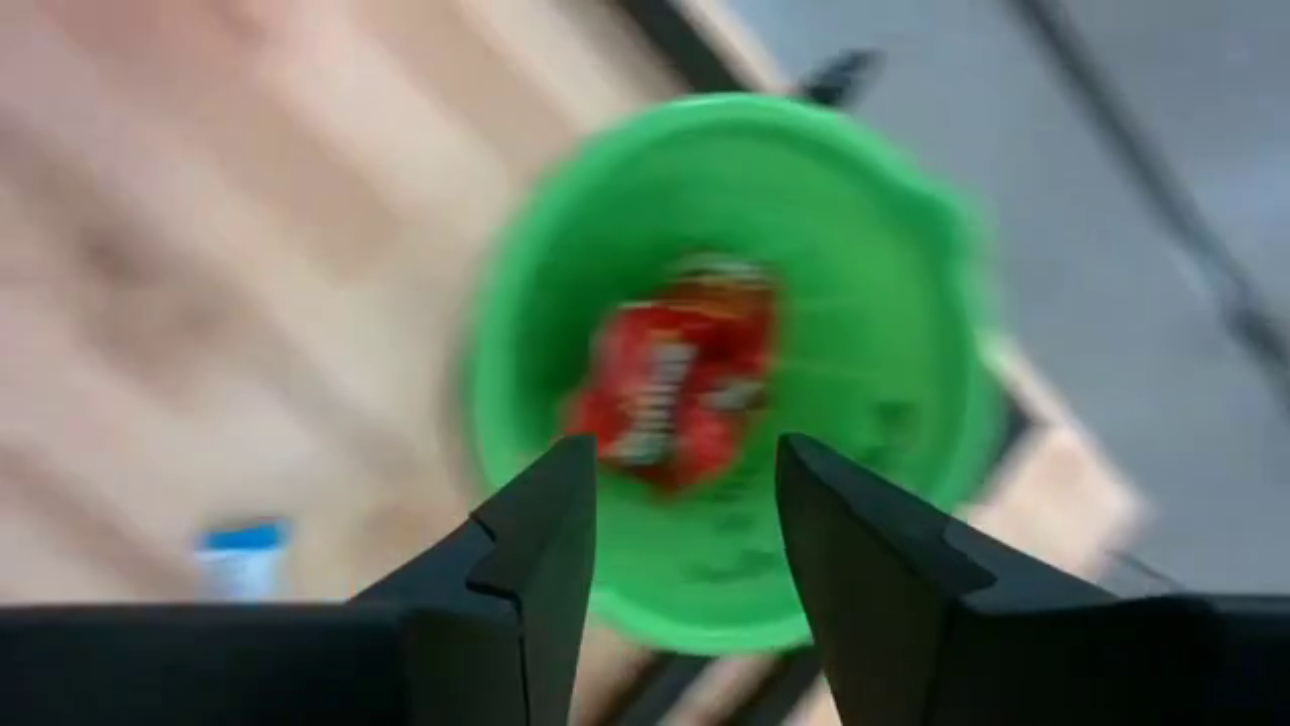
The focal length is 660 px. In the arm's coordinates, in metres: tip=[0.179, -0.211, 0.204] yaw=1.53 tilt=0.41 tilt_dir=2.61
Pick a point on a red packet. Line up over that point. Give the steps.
Red packet: pixel (676, 394)
Spot straight below the gripper: (592, 406)
Error right in the picture ≈ 0.035 m
Error up in the picture ≈ 0.004 m
Picture right, in the arm's axes = (cos(yaw), sin(yaw)) = (cos(1.53), sin(1.53)) = (0.041, 0.999)
Picture up, in the arm's axes = (-sin(yaw), cos(yaw)) = (-0.999, 0.041)
Move = error right × picture right + error up × picture up = 0.035 × (0.041, 0.999) + 0.004 × (-0.999, 0.041) = (-0.003, 0.035) m
New position = tip + move = (0.179, -0.211) + (-0.003, 0.035) = (0.176, -0.176) m
Distance to move = √((-0.003)² + 0.035²) = 0.035 m
Already lined up (within 0.02 m)? 0.035 ≥ 0.02, so no
